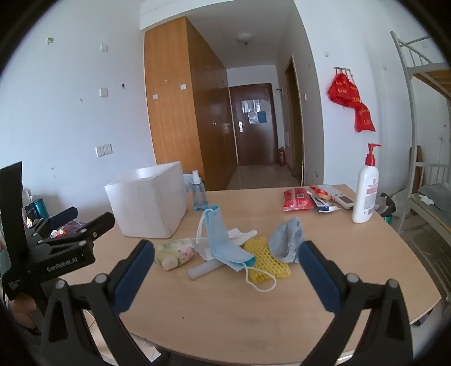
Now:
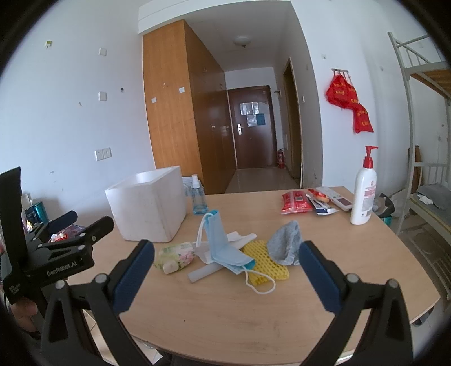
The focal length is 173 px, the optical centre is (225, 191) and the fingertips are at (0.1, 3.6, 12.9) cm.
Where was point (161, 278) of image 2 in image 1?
[160, 274]
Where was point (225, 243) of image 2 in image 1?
[226, 240]
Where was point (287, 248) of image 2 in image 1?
[288, 245]
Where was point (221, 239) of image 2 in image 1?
[222, 236]
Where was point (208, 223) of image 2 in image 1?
[208, 219]
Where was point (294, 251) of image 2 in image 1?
[295, 248]
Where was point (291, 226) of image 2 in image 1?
[293, 223]
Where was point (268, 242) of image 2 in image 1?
[269, 239]
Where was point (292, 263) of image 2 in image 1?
[293, 260]
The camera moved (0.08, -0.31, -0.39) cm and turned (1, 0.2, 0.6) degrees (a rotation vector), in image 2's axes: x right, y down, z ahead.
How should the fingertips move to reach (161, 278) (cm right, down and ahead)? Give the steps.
Match in image 1: (160, 274)
Lens distortion: too large to triangulate
Depth ≈ 29.0 cm
Right of the camera ≈ -12.6 cm
Down from the camera ≈ 16.9 cm
From the fingertips = (right, down, depth) − fingertips = (-12.6, 16.9, 29.0) − (0.1, 3.6, 12.9) = (-12.7, 13.3, 16.1) cm
Would the fingertips close on that exact spot? no
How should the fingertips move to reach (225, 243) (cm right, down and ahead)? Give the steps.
Match in image 1: (226, 240)
Lens distortion: small
With the camera's turn undone = (226, 240) rotated by (-1, -0.2, -0.6) degrees = (226, 243)
Disparity in x = 226 − 225 = 1 px, too small to triangulate
Depth ≈ 32.8 cm
Right of the camera ≈ 0.0 cm
Down from the camera ≈ 10.2 cm
From the fingertips = (right, down, depth) − fingertips = (0.0, 10.2, 32.8) − (0.1, 3.6, 12.9) = (-0.1, 6.6, 19.9) cm
Would the fingertips close on that exact spot? no
